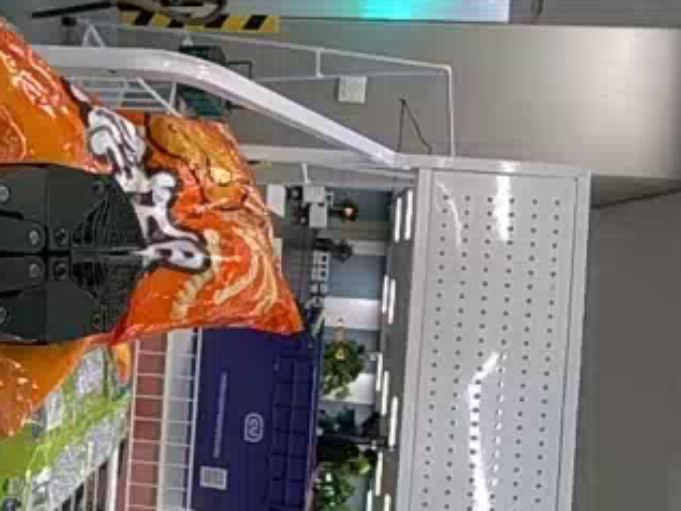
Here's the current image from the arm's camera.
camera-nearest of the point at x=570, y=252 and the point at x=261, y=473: the point at x=570, y=252
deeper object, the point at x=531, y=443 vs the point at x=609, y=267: the point at x=609, y=267
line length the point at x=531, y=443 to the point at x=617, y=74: 216 centimeters
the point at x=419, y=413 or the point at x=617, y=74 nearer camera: the point at x=419, y=413
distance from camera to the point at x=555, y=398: 55 centimeters
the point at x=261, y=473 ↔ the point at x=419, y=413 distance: 79 centimeters
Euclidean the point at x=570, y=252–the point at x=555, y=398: 17 centimeters
